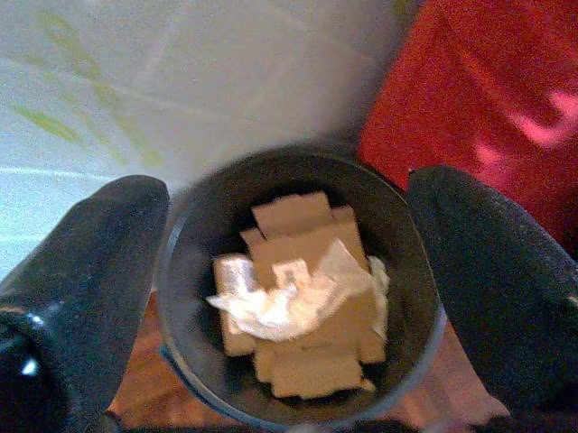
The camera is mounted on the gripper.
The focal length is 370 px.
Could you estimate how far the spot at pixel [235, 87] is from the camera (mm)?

It's roughly 308 mm from the lens.

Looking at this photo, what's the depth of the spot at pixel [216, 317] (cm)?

I'd estimate 47.8 cm.

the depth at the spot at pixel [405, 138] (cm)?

It's 33.5 cm away.

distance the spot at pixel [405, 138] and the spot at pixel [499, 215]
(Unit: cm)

The distance is about 28.2 cm.

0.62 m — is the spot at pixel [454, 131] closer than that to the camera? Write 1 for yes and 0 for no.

1

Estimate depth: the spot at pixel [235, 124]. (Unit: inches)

It's 13.8 in away.

